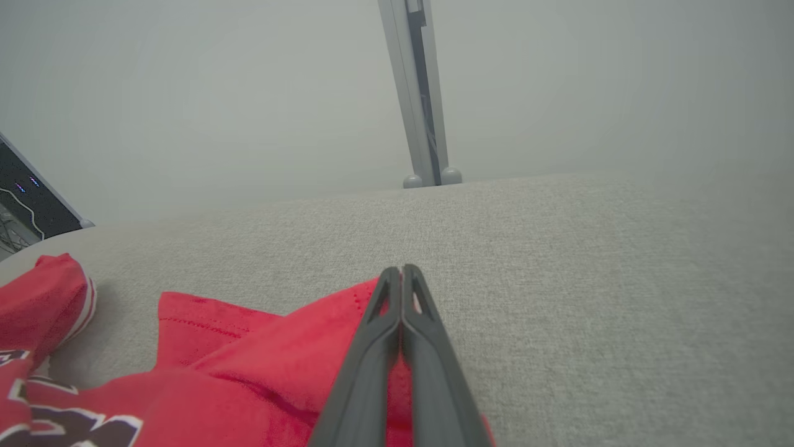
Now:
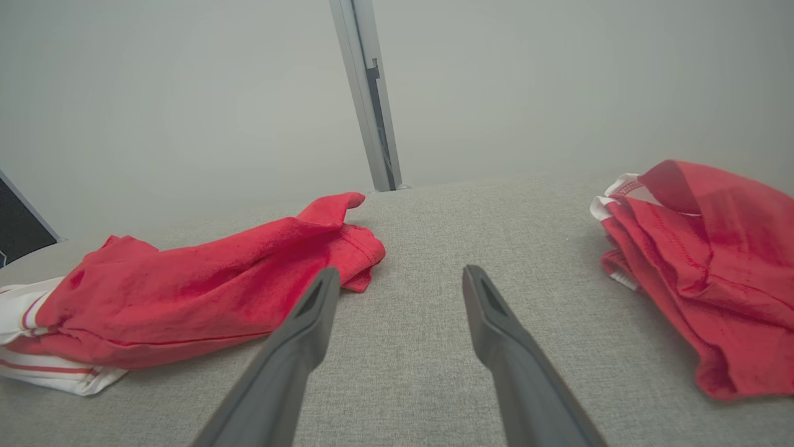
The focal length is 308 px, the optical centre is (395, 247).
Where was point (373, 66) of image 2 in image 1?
[418, 9]
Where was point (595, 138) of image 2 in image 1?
[722, 109]
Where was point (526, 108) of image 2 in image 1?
[629, 64]
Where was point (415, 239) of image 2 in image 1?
[488, 296]
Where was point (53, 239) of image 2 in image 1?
[77, 220]
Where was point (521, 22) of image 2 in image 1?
out of view
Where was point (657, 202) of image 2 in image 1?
out of view
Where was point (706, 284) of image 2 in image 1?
out of view
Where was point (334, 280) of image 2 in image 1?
moved
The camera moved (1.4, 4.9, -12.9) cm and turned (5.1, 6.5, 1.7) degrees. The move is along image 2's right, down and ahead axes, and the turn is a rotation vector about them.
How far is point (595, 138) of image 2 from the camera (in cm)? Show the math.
Same point in image 1: (722, 109)
Lens distortion: too large to triangulate
Depth ≈ 62.9 cm
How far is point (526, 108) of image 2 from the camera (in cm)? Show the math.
Same point in image 1: (629, 64)
Lens distortion: too large to triangulate
Depth ≈ 60.8 cm
